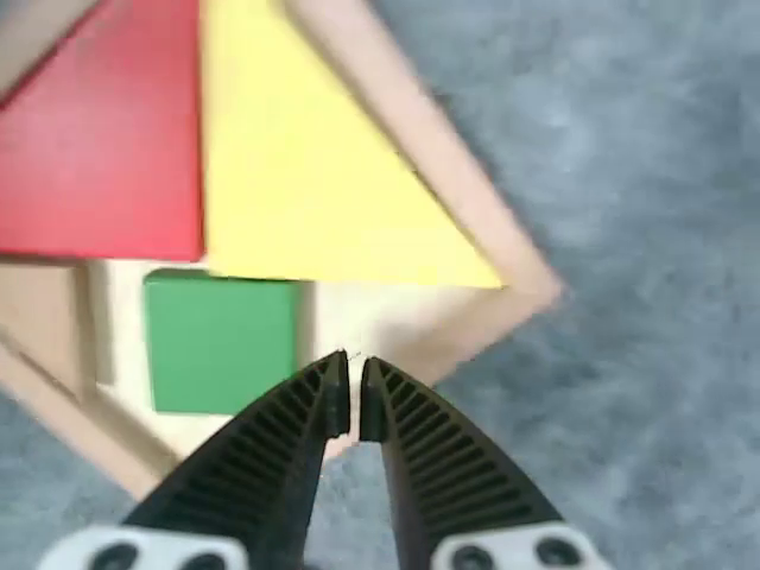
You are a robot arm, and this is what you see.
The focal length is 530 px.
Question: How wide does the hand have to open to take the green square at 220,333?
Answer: Roughly 3.5 centimeters.

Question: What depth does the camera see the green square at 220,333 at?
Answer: Roughly 12.7 centimeters.

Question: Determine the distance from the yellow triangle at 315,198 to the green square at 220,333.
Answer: Roughly 3.9 centimeters.

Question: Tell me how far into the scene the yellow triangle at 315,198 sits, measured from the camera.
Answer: Roughly 11.9 centimeters.

